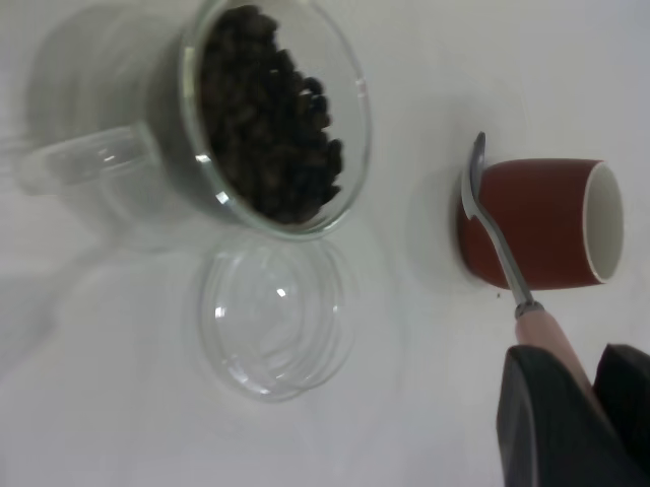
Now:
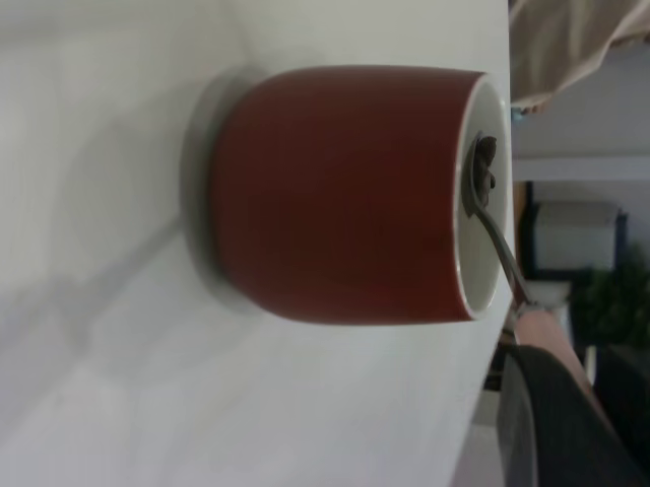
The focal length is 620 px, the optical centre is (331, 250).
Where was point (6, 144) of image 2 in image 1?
[395, 175]
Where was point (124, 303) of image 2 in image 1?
[422, 254]
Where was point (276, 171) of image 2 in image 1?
[497, 201]
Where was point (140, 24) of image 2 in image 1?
[441, 137]
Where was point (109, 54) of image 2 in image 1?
[429, 147]
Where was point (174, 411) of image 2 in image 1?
[434, 317]
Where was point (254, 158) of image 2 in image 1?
[486, 196]
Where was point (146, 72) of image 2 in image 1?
[441, 157]
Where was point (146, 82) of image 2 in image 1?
[440, 161]
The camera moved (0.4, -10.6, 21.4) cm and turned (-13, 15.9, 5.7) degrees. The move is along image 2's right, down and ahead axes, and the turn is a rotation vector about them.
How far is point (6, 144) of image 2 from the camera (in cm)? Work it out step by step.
Match in image 1: (395, 175)
Lens distortion: small
Without the rotation = (395, 175) rotated by (13, -15.9, -5.7) degrees = (204, 25)
Parallax in x = 204 - 6 = 198 px
Pixels from centre = 204 - 331 = -127 px
Depth = (focal length * move right - pixels from centre * move ahead) / parallax = (620 * 0.4 - (-127) * 21.4) / 198 = (248 - (-2717.8)) / 198 = 2965.8 / 198 = 15.0 cm
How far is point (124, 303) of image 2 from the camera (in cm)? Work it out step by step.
Match in image 1: (422, 254)
Lens distortion: small
Without the rotation = (422, 254) rotated by (13, -15.9, -5.7) degrees = (241, 110)
Parallax in y = 110 - 303 = -193 px
Pixels from centre = 110 - 250 = -140 px
Depth = (focal length * move down - pixels from centre * move ahead) / parallax = (620 * (-10.6) - (-140) * 21.4) / (-193) = (-6572 - (-2996)) / (-193) = -3576 / (-193) = 18.5 cm
